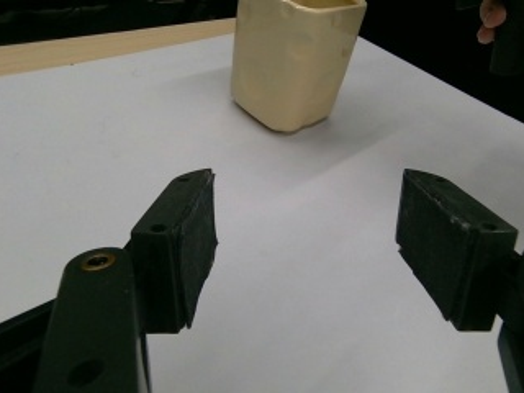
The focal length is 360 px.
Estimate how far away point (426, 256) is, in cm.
9.4
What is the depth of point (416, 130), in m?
0.371
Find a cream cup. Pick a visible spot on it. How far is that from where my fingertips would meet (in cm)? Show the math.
Where the fingertips would meet: at (317, 216), depth ≈ 11.2 cm
Cream cup: at (295, 63), depth ≈ 26.5 cm
Ahead = object depth - fingertip depth = 26.5 - 11.2 = 15.3 cm
Right of the fingertips ≈ -0.1 cm
Down from the fingertips ≈ -10.6 cm
Total distance = sqrt(ahead^2 + right^2 + down^2) = sqrt(15.3^2 + (-0.1)^2 + (-10.6)^2) = 18.6 cm
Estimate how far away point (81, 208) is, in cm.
22.4
